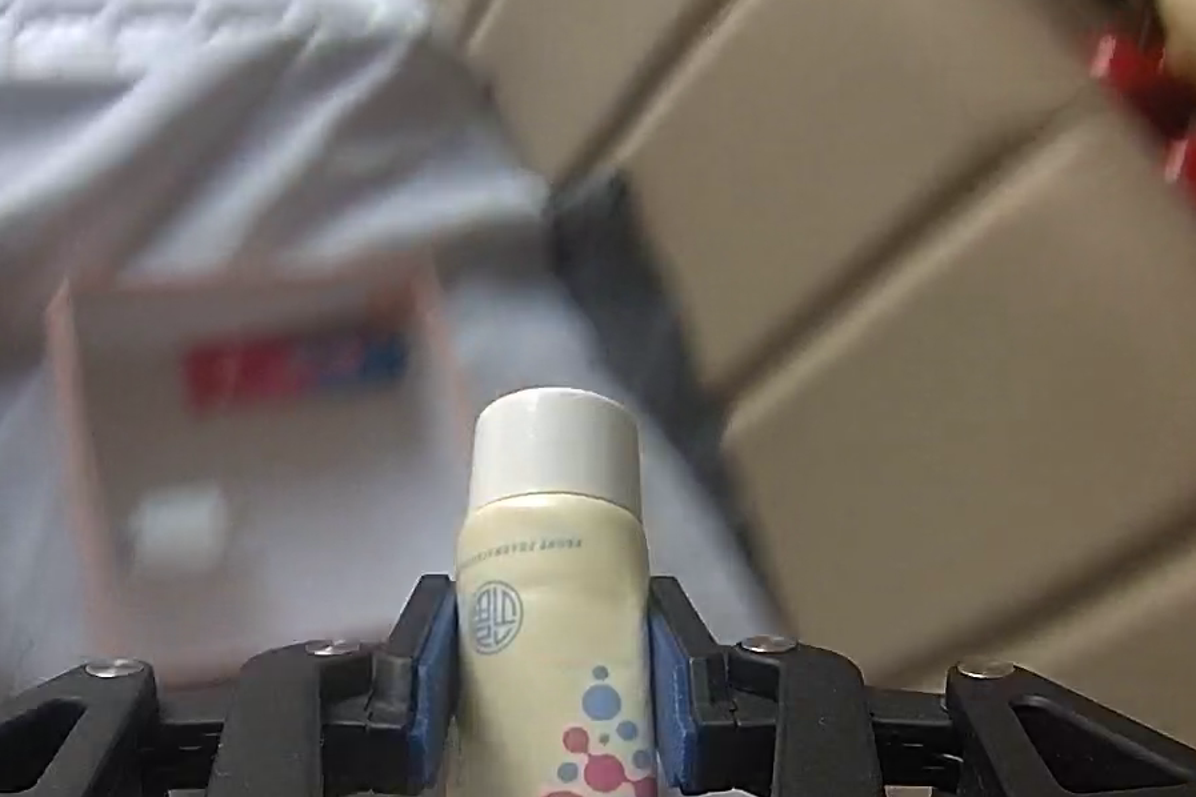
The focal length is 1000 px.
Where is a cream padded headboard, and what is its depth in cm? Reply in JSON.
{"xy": [1023, 424], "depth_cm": 41.2}
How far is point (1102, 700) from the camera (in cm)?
37.7
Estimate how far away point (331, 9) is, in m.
0.737
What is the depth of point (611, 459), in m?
0.143
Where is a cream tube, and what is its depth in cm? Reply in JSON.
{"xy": [550, 785], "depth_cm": 11.2}
